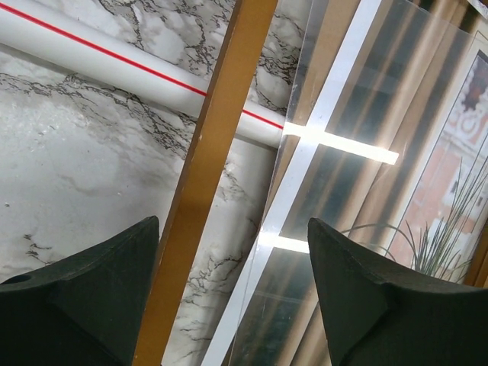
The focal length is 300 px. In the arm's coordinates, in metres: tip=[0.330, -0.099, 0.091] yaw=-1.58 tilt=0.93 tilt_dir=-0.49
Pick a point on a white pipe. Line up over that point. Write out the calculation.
White pipe: pixel (36, 30)
Spot straight below the gripper: (203, 214)
Error right in the picture: about -0.080 m
Error up in the picture: about 0.094 m
Picture right, in the arm's axes = (cos(yaw), sin(yaw)) = (cos(-1.58), sin(-1.58)) = (-0.009, -1.000)
Picture up, in the arm's axes = (-sin(yaw), cos(yaw)) = (1.000, -0.009)
Move = error right * picture right + error up * picture up = -0.080 * (-0.009, -1.000) + 0.094 * (1.000, -0.009) = (0.095, 0.079) m
Goal = tip + move = (0.330, -0.099) + (0.095, 0.079) = (0.425, -0.020) m
Distance to move = sqrt(0.095^2 + 0.079^2) = 0.124 m
Lined up before moving (within 0.02 m)? 0.124 >= 0.02, so no
